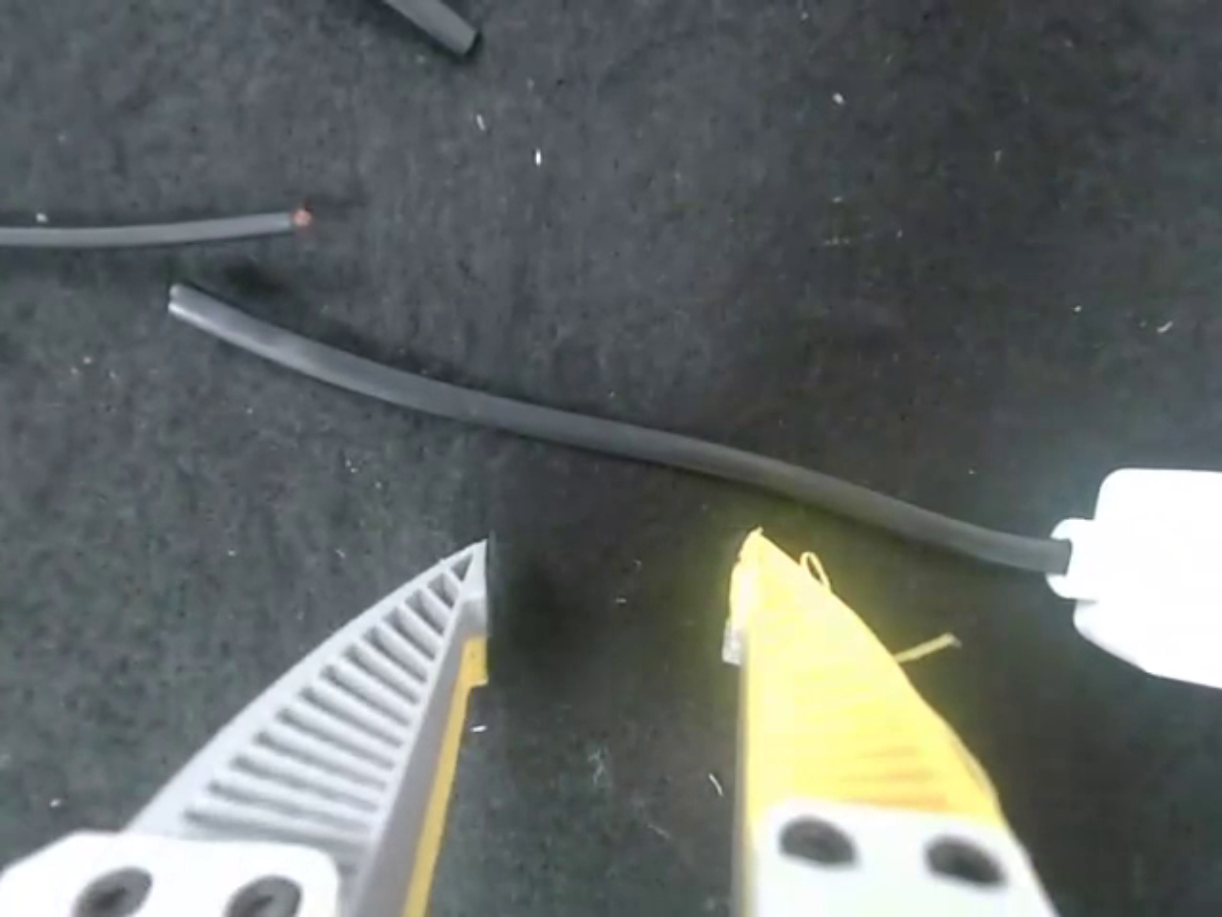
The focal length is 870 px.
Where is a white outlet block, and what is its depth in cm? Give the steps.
Position in the image: (1158, 593)
Edge pixels: (1134, 469), (1134, 665)
Apparent size = 665 - 469 = 196 px
True size ≈ 2.9 cm
Depth = focal length × true size / apparent size = 870 × 2.9 / 196 = 12.9 cm
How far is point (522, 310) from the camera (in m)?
0.128
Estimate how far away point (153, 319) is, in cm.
12.6
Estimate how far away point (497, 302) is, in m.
0.128
